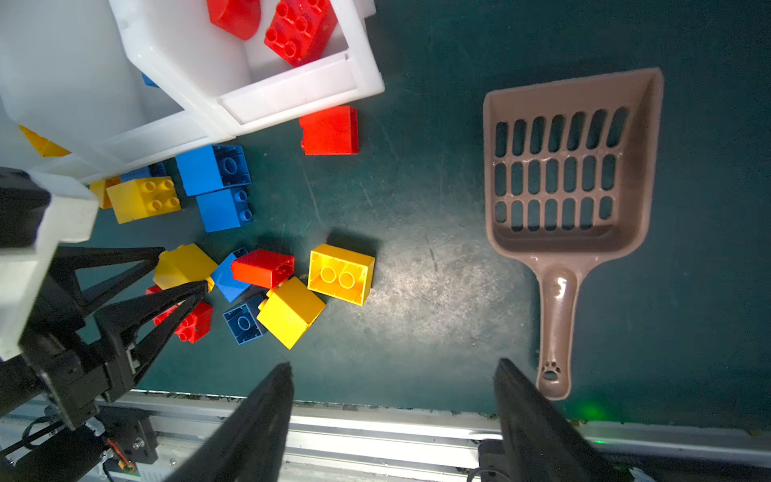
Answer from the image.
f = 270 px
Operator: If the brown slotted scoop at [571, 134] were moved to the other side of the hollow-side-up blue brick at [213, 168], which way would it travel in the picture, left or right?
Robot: Left
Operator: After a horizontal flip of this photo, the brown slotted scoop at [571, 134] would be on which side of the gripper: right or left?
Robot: Left
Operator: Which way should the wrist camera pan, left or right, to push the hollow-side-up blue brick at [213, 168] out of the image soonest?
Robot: Right
